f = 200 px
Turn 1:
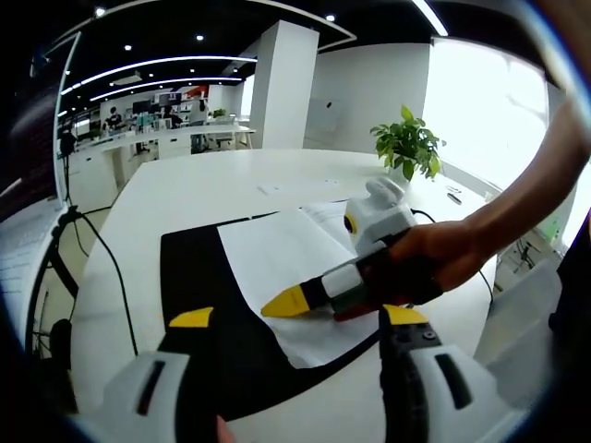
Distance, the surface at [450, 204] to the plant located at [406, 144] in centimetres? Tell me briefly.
Roughly 35.3 centimeters.

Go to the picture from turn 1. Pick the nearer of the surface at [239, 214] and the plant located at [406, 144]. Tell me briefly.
The surface at [239, 214] is closer to the camera.

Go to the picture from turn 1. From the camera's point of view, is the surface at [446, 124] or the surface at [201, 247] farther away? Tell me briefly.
It's the surface at [446, 124].

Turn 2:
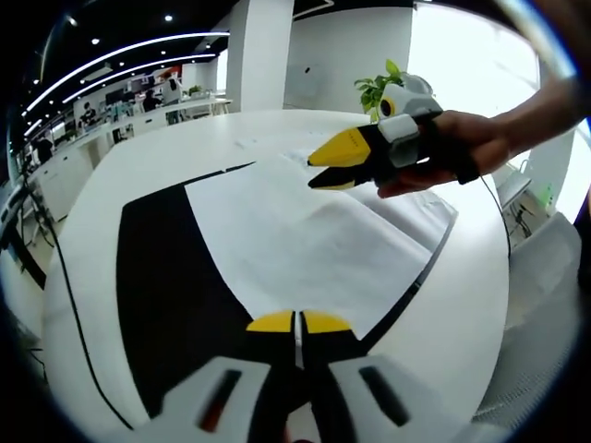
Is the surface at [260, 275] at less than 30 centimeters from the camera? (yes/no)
Yes.

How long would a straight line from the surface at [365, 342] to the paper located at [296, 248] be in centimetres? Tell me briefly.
approx 10.5 centimeters

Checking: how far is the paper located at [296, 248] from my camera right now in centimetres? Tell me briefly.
18.2 centimeters from the camera.

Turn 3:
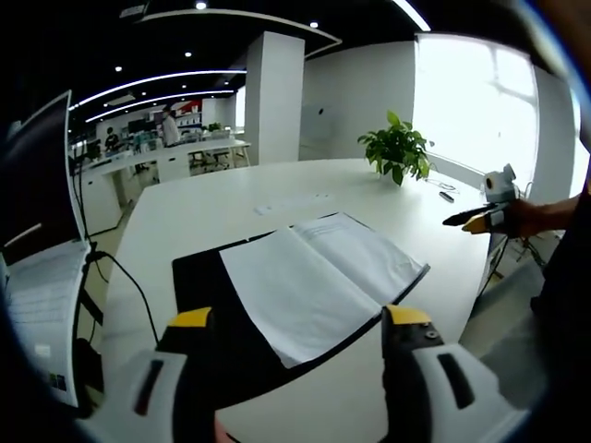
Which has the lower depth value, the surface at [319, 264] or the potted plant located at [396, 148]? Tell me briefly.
The closer one is the surface at [319, 264].

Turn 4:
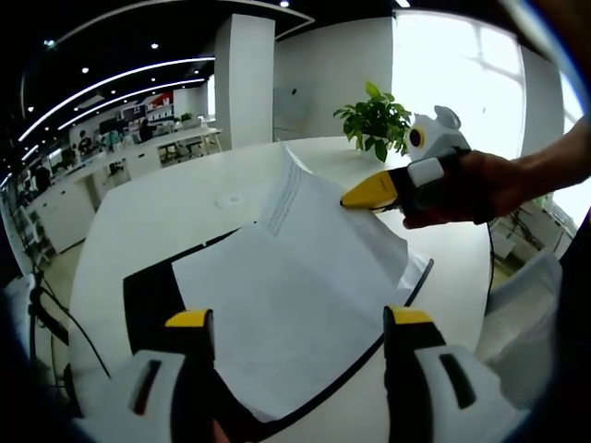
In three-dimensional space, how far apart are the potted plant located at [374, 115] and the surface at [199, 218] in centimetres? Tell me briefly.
~80.5 centimeters

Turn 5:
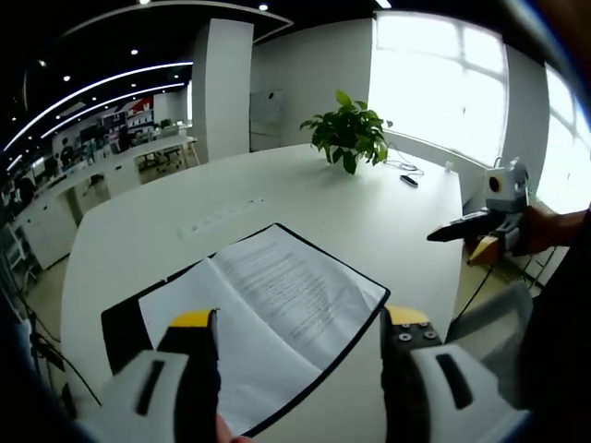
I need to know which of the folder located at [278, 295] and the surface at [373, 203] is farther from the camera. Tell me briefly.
The surface at [373, 203] is more distant.

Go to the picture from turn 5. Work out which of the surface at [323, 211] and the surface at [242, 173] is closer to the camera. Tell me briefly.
The surface at [323, 211] is nearer.

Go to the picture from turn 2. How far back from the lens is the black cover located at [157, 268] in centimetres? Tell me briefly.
Looks like 14.6 centimeters.

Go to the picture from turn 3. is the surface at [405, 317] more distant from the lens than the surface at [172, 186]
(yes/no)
No.

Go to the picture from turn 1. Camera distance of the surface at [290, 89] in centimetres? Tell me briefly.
Maybe 240.9 centimeters.

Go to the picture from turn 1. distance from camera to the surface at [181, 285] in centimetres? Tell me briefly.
Its depth is about 22.3 centimeters.

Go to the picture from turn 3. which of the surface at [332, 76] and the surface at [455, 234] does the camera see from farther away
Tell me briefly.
The surface at [332, 76], I'd say.

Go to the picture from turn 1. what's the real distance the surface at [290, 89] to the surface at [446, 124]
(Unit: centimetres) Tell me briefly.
About 222.6 centimeters.

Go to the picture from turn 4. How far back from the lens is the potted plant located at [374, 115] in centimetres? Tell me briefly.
Close to 73.0 centimeters.

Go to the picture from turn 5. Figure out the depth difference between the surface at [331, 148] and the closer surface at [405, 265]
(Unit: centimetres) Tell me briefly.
It's 40.9 centimeters deeper.

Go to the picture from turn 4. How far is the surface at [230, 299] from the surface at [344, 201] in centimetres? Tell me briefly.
Approximately 19.6 centimeters.

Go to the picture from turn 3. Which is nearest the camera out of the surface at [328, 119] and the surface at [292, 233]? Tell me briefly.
Looks like the surface at [292, 233].

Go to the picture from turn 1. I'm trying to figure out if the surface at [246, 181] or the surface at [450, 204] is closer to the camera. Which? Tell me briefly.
The closer one is the surface at [246, 181].

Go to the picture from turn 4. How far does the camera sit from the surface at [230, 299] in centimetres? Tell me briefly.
That's 23.9 centimeters.

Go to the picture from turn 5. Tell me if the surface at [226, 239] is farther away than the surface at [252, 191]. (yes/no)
No.

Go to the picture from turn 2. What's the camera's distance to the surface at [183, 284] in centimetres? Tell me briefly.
Close to 14.0 centimeters.

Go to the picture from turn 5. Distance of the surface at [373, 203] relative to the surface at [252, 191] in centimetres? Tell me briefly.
About 41.5 centimeters, straight-line.

